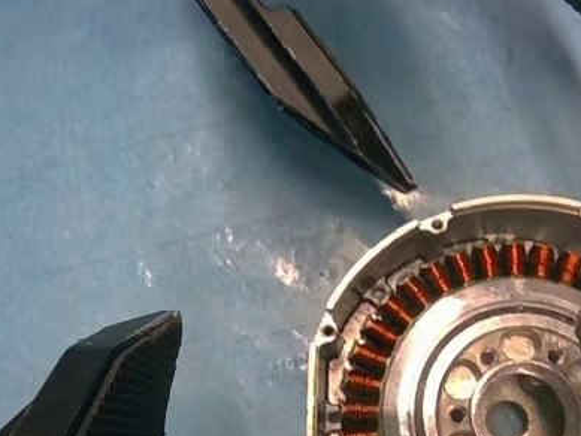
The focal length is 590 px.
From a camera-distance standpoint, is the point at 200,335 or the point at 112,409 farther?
the point at 200,335

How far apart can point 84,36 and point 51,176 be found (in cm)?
5.1

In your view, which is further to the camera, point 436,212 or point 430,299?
point 436,212

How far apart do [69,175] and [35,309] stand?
0.042 meters

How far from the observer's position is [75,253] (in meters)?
0.174

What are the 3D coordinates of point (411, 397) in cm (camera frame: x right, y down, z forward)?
(2.6, 3.9, 12.4)

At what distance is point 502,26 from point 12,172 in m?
0.158

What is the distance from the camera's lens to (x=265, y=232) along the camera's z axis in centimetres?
16.9

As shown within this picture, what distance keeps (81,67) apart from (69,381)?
0.150 metres

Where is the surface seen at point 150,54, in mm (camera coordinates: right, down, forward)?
(-45, -52, 196)

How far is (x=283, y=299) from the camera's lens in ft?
0.528

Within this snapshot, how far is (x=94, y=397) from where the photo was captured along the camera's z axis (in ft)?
0.224

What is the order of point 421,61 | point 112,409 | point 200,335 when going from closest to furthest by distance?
point 112,409 < point 200,335 < point 421,61

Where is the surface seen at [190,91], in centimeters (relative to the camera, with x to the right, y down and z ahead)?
(-3.1, -3.9, 18.9)

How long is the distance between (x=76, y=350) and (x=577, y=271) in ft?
0.352

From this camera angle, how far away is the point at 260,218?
17.0 cm

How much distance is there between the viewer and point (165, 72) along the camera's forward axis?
19.2 centimetres

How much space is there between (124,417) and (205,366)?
85 millimetres

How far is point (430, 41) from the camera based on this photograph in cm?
18.5

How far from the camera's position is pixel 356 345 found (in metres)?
0.130

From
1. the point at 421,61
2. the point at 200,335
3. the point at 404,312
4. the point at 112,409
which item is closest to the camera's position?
the point at 112,409

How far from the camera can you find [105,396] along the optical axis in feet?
0.225

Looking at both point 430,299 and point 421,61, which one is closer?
point 430,299
